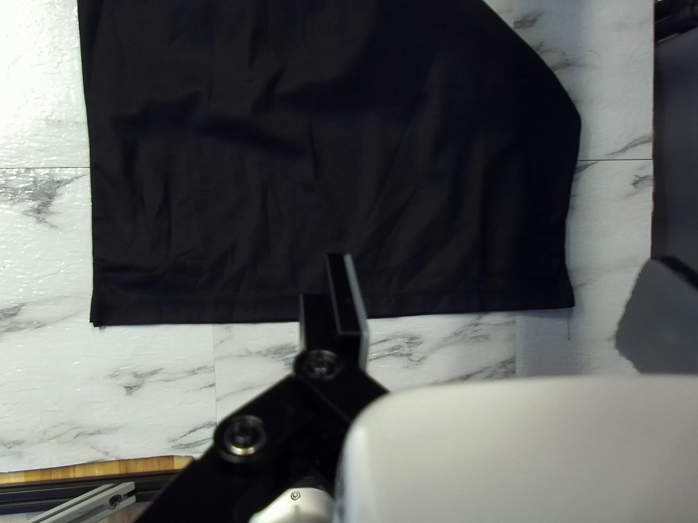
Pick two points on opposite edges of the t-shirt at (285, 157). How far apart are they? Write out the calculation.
Actual size ≈ 47.6 cm
Endpoints: (90, 162), (576, 150)
Apparent size = sqrt((576 - 90)^2 + (162 - 150)^2) = 486 px
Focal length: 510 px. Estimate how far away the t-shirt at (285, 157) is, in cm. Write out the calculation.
Depth = focal length * actual size / apparent size = 510 * 47.6 / 486 = 50.0 cm
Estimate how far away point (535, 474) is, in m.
0.07
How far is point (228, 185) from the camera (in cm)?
47.4
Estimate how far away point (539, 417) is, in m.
0.07
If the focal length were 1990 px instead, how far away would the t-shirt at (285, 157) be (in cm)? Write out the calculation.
Depth = focal length * actual size / apparent size = 1990 * 47.6 / 486 = 194.9 cm
